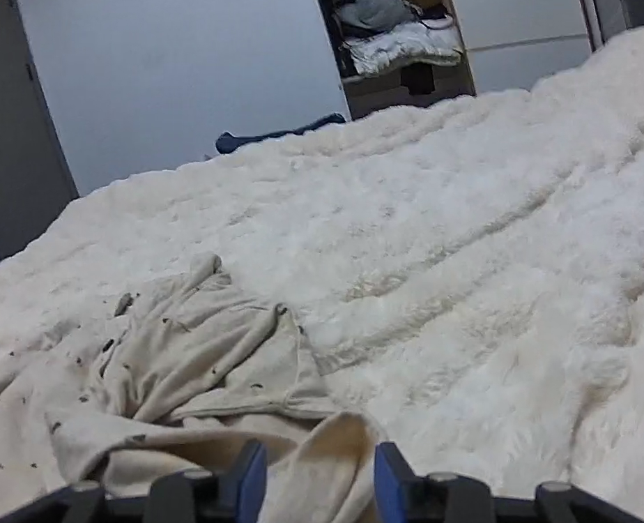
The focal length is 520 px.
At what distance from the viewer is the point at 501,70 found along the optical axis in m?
2.04

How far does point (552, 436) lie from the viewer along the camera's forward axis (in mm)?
236

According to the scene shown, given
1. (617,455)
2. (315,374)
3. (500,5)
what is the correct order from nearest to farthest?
(617,455) → (315,374) → (500,5)

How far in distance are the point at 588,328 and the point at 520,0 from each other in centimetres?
211.3

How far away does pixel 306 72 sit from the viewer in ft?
7.88

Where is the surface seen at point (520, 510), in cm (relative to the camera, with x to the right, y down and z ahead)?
(3.6, 4.3, 8.0)

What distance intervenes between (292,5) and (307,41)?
0.641ft

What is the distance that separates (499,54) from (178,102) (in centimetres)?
157.7

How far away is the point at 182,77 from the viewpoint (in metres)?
2.49

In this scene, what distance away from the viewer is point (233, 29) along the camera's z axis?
2.37 m

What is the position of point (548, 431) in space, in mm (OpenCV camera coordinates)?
(118, 84, 239)

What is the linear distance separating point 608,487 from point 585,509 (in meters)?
0.15

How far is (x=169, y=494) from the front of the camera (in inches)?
3.24

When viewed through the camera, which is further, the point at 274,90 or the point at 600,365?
the point at 274,90

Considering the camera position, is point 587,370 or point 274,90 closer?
point 587,370

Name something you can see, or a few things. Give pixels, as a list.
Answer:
- fluffy white blanket (552, 265)

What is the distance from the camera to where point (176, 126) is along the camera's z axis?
102.36 inches

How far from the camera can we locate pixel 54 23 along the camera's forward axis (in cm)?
245.6
